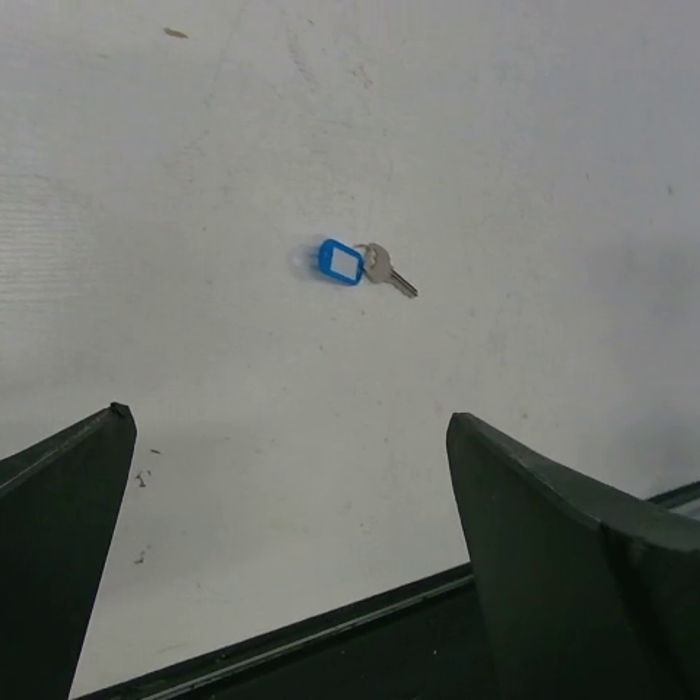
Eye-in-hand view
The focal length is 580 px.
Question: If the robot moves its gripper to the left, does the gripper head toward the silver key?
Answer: No

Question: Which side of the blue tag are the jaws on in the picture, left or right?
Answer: Left

